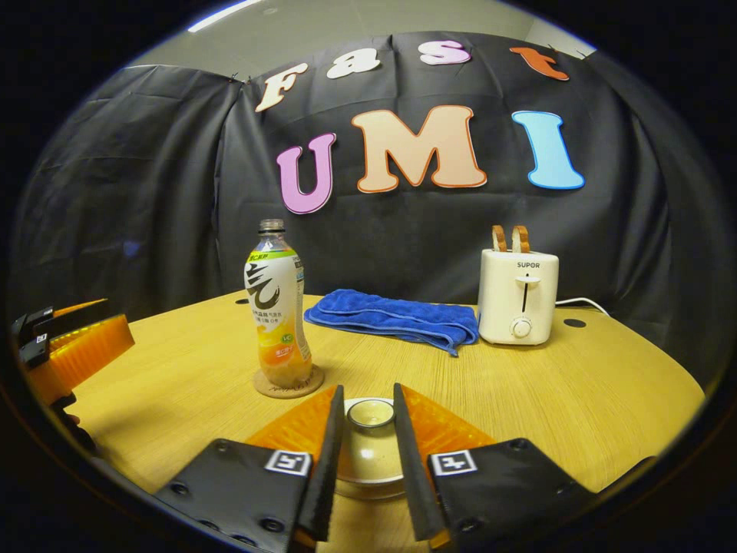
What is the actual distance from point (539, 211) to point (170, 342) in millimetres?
926

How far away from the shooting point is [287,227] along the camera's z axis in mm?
832

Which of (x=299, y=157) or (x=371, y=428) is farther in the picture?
(x=299, y=157)

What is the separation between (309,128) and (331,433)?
3.358 feet

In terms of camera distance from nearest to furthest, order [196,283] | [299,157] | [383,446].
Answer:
[383,446]
[299,157]
[196,283]

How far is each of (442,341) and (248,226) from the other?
2.875 ft

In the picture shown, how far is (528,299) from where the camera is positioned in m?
0.314

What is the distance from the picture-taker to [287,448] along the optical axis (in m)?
0.070

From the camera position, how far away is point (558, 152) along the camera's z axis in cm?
46.0

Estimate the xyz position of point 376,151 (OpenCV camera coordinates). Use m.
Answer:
(0.022, -0.443, 0.682)

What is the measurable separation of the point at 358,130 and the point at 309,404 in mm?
860

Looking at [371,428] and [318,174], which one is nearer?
[371,428]

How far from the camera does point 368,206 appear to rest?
0.718 metres

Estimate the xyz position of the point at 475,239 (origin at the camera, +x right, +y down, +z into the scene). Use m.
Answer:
(0.293, -0.118, 0.625)

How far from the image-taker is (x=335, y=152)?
0.735 metres

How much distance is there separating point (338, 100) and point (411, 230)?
26.62 inches

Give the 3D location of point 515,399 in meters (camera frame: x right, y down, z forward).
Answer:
(0.161, 0.153, 0.203)

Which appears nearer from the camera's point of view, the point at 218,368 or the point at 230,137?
the point at 218,368

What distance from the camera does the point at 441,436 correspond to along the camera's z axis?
0.079m

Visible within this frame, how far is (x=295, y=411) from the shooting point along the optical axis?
0.348ft

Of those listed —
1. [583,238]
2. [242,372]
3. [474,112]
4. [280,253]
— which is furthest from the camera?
[474,112]

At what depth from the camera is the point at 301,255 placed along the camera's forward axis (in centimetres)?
82.1

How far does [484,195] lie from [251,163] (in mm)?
936
